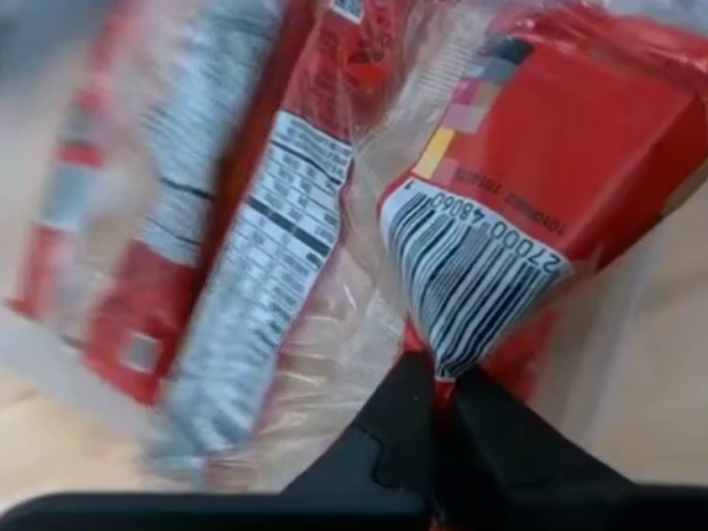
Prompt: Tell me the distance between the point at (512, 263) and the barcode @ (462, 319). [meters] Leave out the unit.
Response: 0.012

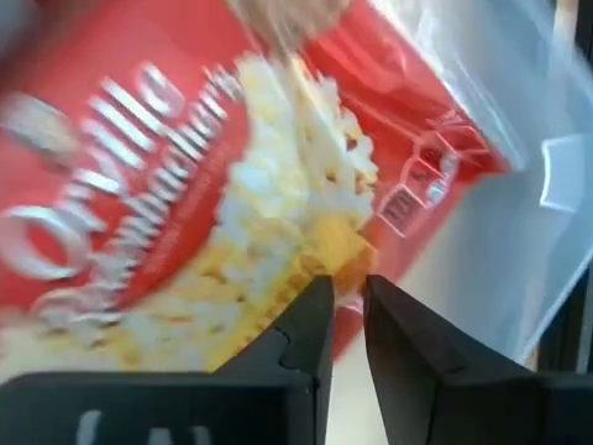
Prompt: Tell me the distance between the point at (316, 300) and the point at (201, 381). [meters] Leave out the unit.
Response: 0.054

